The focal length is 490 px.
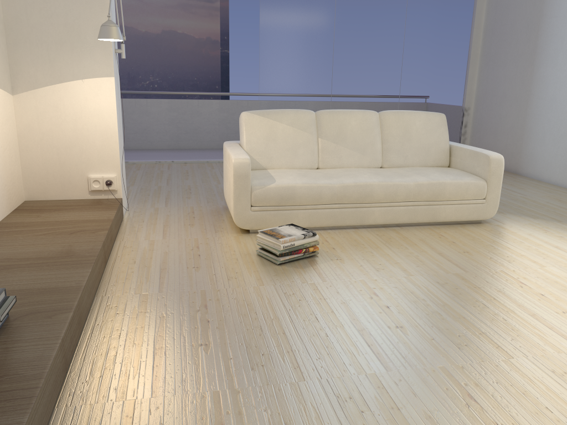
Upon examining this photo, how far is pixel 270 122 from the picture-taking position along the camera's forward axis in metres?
4.05

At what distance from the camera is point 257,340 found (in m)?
2.14

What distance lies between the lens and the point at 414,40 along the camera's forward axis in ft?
22.0

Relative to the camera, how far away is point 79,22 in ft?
11.5

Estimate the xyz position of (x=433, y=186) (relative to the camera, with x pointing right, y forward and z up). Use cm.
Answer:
(116, 380, 20)

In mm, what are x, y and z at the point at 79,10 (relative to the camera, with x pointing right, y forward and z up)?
(-1449, 3487, 1433)

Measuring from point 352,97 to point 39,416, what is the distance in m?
5.93

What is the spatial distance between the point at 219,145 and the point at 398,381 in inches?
243

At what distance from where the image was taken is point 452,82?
275 inches

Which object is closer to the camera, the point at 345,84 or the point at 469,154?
the point at 469,154

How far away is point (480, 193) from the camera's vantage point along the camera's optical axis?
390 cm

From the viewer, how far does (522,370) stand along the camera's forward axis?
1960mm

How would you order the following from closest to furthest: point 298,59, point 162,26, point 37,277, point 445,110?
point 37,277, point 298,59, point 445,110, point 162,26

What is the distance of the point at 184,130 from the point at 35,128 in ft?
12.8

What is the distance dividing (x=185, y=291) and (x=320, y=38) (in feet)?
15.7

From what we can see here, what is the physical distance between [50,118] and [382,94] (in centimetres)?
455

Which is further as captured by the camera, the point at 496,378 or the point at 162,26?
the point at 162,26

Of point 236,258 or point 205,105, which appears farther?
point 205,105

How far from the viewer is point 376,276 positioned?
9.41 ft

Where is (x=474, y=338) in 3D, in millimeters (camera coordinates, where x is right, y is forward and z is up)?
(851, 2192, -565)

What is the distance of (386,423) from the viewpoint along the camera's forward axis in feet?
5.38

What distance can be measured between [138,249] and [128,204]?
35.0 inches

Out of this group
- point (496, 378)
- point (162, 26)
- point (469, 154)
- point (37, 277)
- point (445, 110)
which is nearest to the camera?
point (496, 378)
